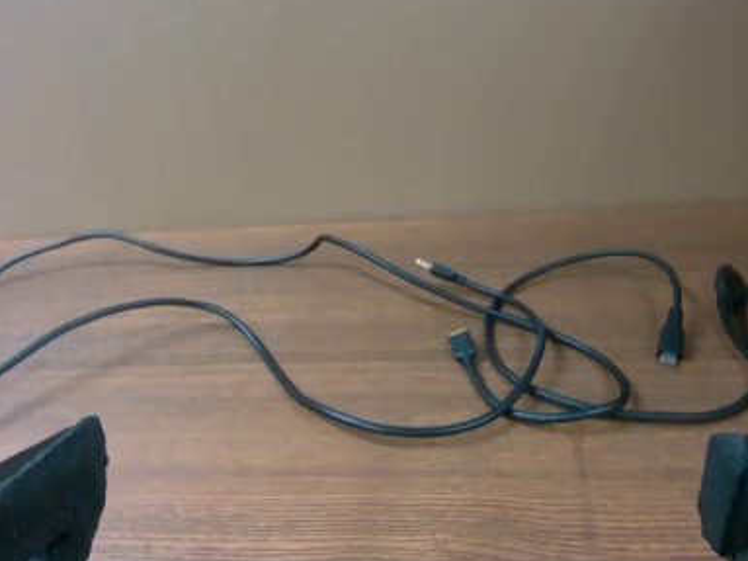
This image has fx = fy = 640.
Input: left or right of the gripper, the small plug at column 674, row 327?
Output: Right.
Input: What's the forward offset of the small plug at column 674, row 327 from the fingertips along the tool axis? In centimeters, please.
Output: 28.0 centimeters.
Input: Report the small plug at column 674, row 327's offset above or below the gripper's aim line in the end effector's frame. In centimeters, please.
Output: Down: 15.8 centimeters.
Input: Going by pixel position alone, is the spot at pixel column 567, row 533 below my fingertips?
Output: Yes.
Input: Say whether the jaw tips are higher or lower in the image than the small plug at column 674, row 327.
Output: Lower.
